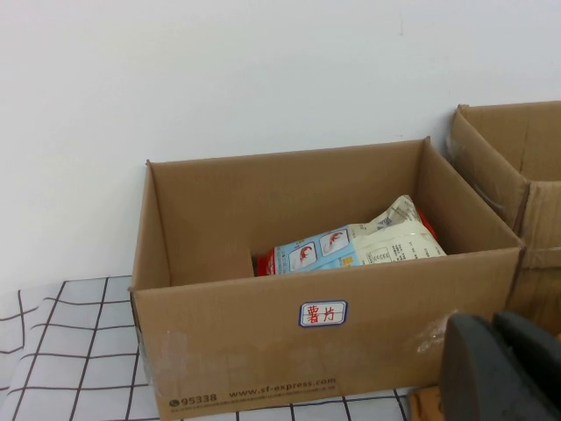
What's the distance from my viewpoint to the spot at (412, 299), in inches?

The camera is 16.7in from the spot at (412, 299).

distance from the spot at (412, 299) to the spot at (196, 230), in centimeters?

roughly 27.1cm

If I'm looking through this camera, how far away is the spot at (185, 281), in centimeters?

It's 61.9cm away.

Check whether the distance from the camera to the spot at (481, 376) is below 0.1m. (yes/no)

Yes

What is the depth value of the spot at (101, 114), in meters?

The camera is 0.529m from the spot at (101, 114).

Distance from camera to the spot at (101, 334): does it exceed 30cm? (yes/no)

Yes

